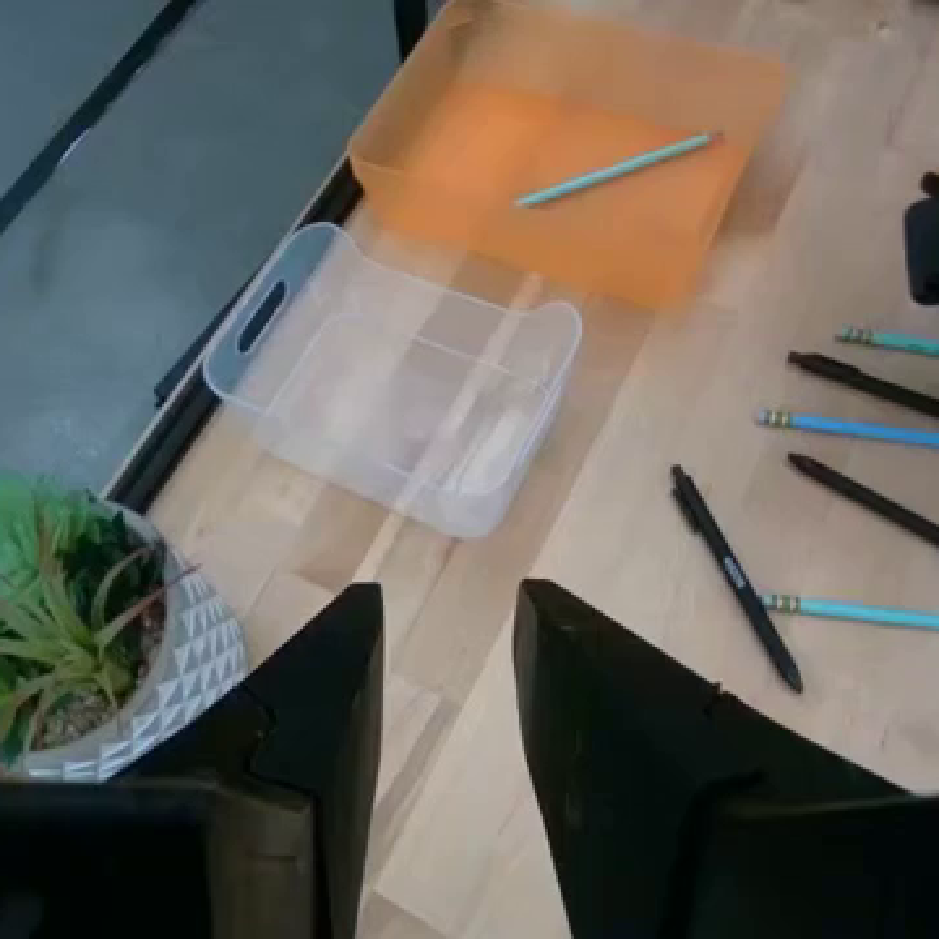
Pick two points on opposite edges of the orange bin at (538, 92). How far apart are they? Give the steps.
Physical size ≈ 26.0 cm
Edges: (388, 87), (731, 190)
Size in the image = √((731 - 388)² + (190 - 87)²) = 358 px
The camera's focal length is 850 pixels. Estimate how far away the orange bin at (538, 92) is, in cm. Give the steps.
Depth = focal length · physical size / size in the image = 850 · 26.0 / 358 = 61.7 cm
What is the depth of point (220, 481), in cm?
55.9
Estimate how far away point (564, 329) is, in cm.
57.4
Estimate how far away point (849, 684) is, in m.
0.450
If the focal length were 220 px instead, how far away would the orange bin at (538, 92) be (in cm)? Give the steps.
Depth = focal length · physical size / size in the image = 220 · 26.0 / 358 = 16.0 cm
